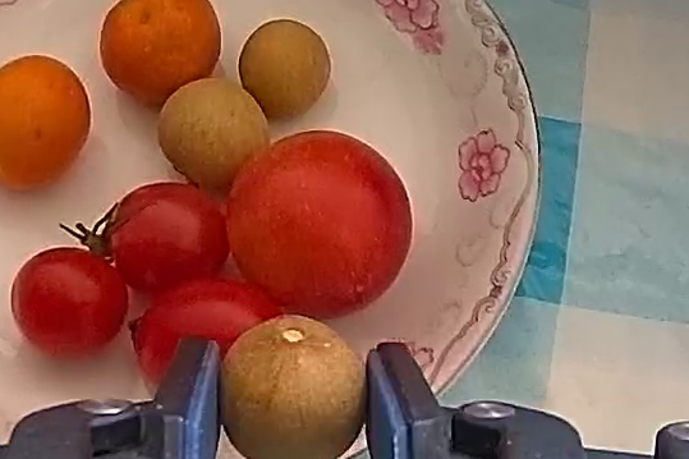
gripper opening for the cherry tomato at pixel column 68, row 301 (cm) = 2.8
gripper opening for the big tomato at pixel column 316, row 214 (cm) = 4.3
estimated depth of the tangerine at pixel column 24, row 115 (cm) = 24.1
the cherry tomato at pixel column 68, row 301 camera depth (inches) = 8.7
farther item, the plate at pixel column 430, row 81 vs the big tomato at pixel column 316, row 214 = plate
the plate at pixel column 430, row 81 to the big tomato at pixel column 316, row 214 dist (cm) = 6.7
